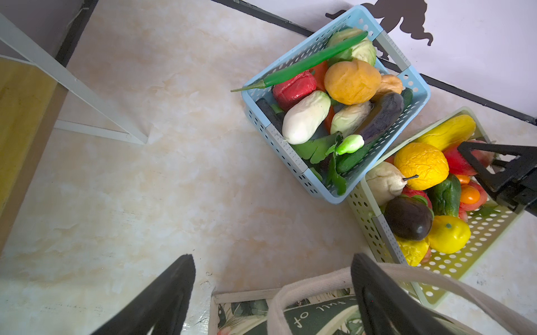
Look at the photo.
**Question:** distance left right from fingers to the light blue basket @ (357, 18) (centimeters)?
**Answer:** My estimate is 16.7 centimeters right.

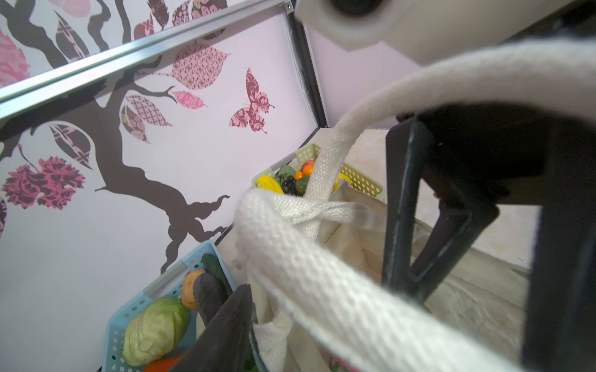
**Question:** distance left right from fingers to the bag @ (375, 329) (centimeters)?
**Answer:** My estimate is 1.8 centimeters right.

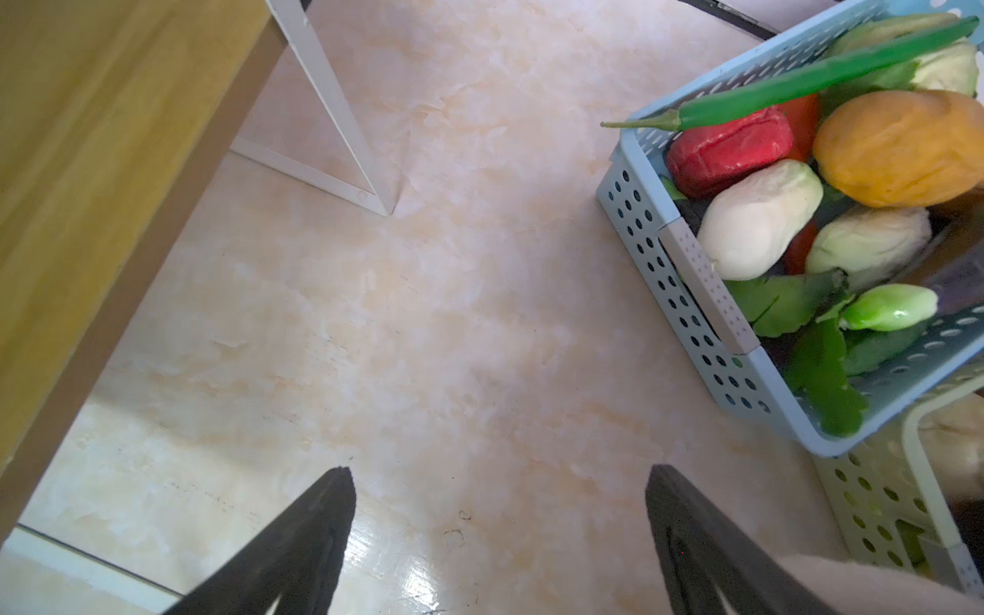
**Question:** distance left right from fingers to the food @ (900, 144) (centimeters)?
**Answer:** My estimate is 24.1 centimeters right.

